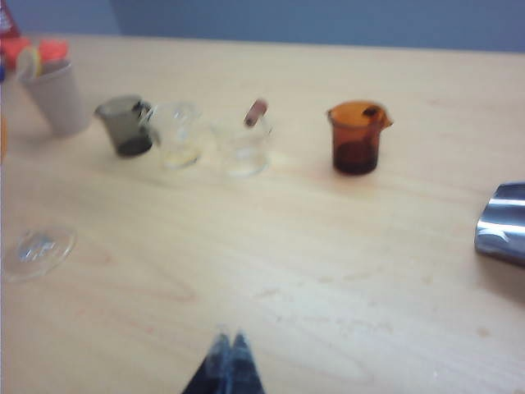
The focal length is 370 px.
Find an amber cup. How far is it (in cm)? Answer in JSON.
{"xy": [358, 122], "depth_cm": 41.0}
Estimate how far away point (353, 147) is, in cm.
38.5
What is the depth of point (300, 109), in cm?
54.4
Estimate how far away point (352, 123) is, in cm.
41.0
